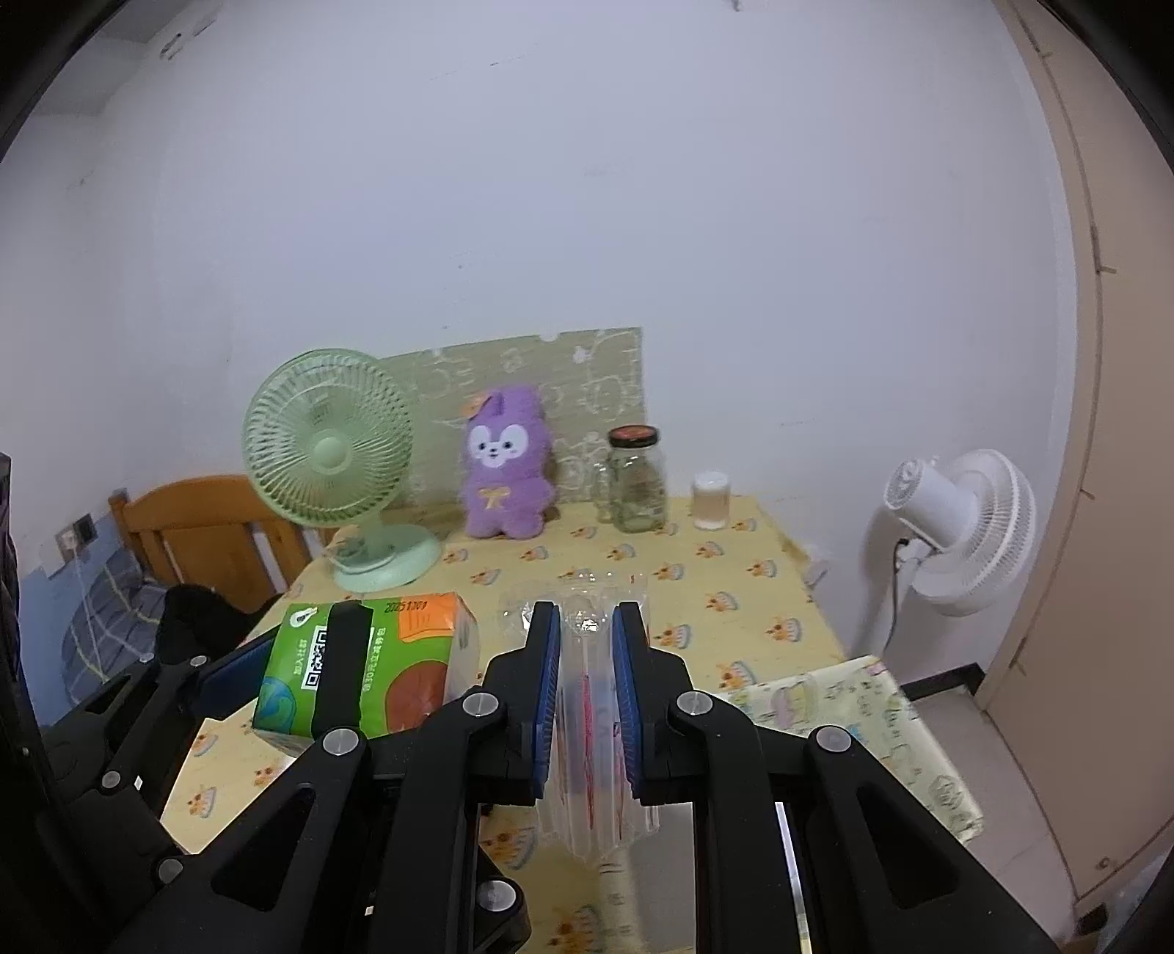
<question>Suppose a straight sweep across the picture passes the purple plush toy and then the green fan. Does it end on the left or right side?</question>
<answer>Left</answer>
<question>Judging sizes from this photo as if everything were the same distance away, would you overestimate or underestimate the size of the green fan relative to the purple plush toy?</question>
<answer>Overestimate</answer>
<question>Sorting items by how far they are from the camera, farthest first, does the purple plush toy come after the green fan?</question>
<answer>No</answer>
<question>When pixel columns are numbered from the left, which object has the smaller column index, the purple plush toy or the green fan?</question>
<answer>The green fan</answer>
